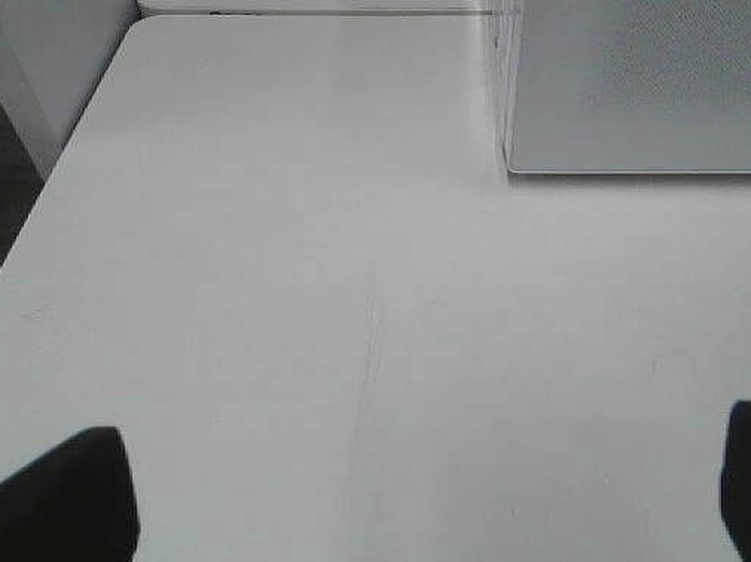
Operator: Figure out the distance from the fingertips to the white microwave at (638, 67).
Options: 86.2 centimeters | 367.8 centimeters | 41.7 centimeters | 178.1 centimeters
Robot: 41.7 centimeters
